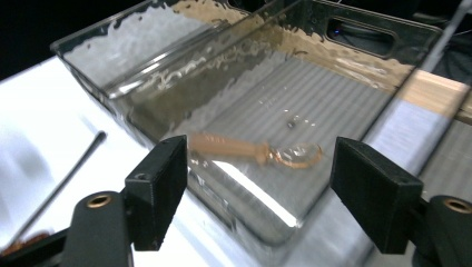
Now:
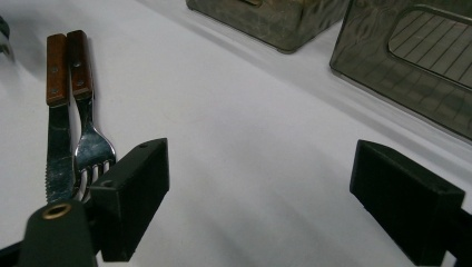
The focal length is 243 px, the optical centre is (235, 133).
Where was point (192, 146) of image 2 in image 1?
out of view
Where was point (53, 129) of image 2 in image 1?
out of view
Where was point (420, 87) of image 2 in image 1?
out of view
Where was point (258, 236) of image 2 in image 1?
out of view
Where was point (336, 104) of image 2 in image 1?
out of view
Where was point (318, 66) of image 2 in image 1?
out of view
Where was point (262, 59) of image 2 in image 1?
out of view
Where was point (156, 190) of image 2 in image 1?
on the gripper
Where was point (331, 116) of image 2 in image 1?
out of view
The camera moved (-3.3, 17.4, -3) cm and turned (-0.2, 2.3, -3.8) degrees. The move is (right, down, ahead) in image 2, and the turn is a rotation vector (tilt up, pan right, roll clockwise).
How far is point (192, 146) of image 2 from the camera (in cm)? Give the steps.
Same point in image 1: out of view, so can't triangulate
Depth ~ 15.5 cm
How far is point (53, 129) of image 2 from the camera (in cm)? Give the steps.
Same point in image 1: out of view, so can't triangulate
Depth ~ 16.1 cm
